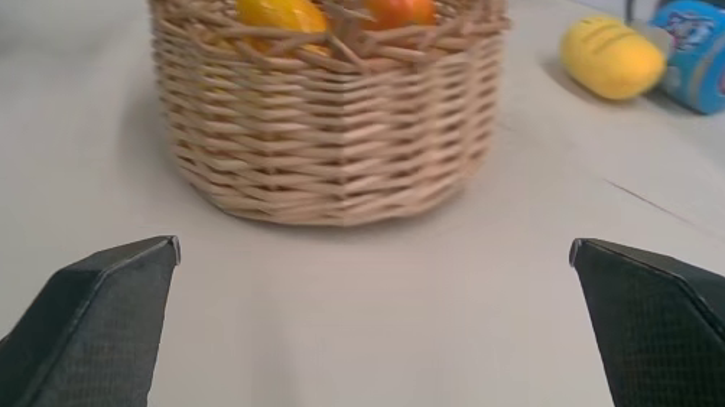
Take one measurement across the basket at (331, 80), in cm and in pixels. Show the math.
True size ≈ 17.4 cm
Edge pixels: (158, 80), (497, 80)
Size in the image = 497 - 158 = 339 px
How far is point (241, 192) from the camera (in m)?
0.292
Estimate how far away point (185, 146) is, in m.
0.301
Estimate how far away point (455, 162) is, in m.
0.299
